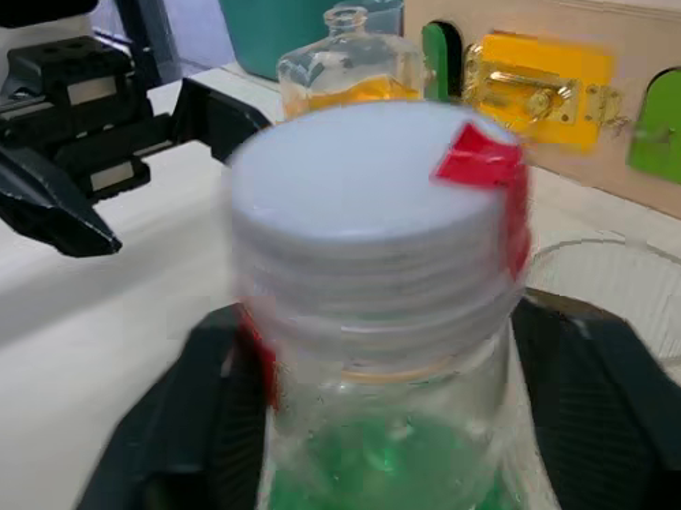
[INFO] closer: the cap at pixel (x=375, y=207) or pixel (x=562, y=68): the cap at pixel (x=375, y=207)
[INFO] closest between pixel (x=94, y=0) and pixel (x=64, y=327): pixel (x=94, y=0)
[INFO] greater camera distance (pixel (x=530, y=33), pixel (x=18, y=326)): pixel (x=530, y=33)
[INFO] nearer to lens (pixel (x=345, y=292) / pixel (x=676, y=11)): pixel (x=345, y=292)
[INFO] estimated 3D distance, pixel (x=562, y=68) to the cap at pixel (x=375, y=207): 14.8 inches
